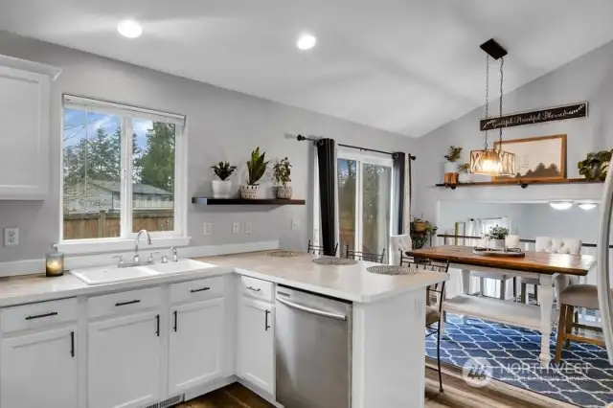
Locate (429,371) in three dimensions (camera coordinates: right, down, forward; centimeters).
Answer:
(101, 137, 323)

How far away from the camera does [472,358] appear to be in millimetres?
3465

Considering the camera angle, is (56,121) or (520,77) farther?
(520,77)

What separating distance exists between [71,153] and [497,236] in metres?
3.96

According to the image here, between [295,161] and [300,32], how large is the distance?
4.78ft

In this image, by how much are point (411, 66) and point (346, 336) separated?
111 inches

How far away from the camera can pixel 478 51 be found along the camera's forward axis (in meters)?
3.86

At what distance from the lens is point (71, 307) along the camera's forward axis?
2133mm

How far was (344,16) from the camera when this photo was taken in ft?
9.27

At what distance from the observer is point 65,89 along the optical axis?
8.72 ft

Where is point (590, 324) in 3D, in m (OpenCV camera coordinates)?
(3.11, 1.31, 4.31)

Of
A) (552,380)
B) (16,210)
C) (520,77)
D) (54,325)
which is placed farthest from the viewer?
(520,77)

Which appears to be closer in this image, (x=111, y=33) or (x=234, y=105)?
(x=111, y=33)

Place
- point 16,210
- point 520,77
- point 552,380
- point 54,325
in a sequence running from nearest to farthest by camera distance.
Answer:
point 54,325, point 16,210, point 552,380, point 520,77

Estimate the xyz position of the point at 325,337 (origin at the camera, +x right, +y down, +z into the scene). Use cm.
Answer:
(10, 73, 217)

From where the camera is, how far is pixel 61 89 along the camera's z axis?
2.65 m

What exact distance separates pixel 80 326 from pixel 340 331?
4.66 feet

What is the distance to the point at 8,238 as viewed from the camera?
2449 mm

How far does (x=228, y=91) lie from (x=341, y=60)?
40.6 inches

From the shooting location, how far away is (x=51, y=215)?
2617 mm

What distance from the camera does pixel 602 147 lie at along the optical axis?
4340mm

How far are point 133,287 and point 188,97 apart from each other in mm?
1648

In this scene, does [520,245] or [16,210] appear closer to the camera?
[16,210]
